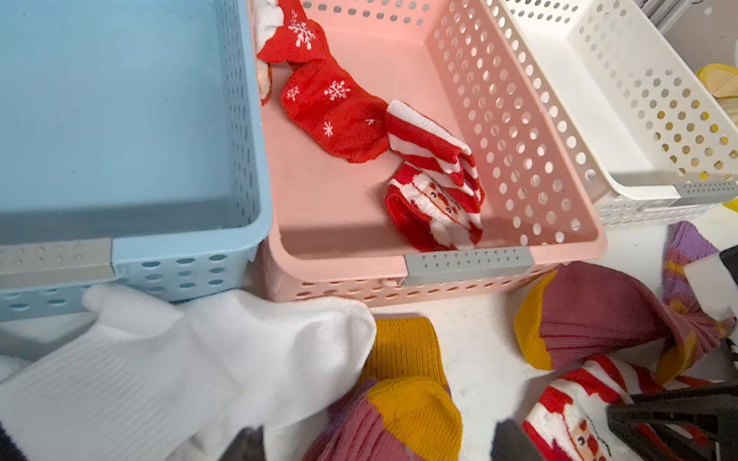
Prompt: which of the white black-striped sock @ (30,420) and the spot at (60,119) does the camera see from farther away
Answer in JSON.
Response: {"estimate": "spot at (60,119)"}

Prompt: Depth of the spot at (659,353) from the viewer, in cm? Answer in JSON.
Response: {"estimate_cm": 34.7}

Prompt: So how far away from us is the spot at (608,348) in this picture, in cm? Answer in JSON.
Response: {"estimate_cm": 33.6}

Prompt: Which of the spot at (639,41) and the spot at (405,177) is at the greater distance from the camera? Answer in JSON.
Response: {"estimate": "spot at (639,41)"}

